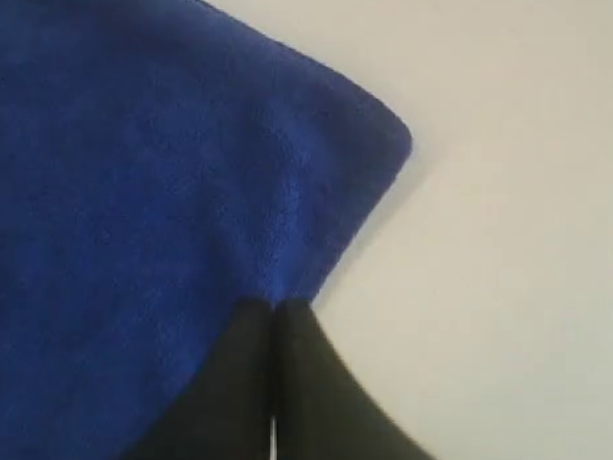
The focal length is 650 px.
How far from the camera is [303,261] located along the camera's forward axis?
0.748 feet

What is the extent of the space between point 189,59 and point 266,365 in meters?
0.169

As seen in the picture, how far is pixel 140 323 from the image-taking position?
22.0 cm

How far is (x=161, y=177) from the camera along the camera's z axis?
0.230 m

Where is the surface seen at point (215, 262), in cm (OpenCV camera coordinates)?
(-3.2, 1.1, 22.6)

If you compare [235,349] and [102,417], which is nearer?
[235,349]

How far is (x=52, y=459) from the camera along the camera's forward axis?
0.694 feet

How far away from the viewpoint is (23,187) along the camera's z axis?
225 millimetres

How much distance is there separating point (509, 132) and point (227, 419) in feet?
0.623

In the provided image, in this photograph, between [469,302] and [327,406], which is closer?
[327,406]

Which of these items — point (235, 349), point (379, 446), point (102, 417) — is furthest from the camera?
point (102, 417)

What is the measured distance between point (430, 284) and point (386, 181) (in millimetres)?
39

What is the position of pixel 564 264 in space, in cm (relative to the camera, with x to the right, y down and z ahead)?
(8.9, 1.1, 23.4)

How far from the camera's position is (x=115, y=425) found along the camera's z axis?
0.213m

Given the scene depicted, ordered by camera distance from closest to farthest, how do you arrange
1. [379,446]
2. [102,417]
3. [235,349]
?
1. [379,446]
2. [235,349]
3. [102,417]

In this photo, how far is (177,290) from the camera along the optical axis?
22.3 centimetres

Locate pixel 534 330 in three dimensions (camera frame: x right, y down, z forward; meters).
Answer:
(0.077, 0.034, 0.231)

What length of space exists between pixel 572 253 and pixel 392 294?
6.5cm

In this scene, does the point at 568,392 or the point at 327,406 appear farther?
the point at 568,392

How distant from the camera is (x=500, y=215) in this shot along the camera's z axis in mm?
236

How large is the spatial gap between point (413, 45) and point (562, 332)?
0.114m

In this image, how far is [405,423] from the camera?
22.5 cm

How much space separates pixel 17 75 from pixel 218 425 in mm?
198
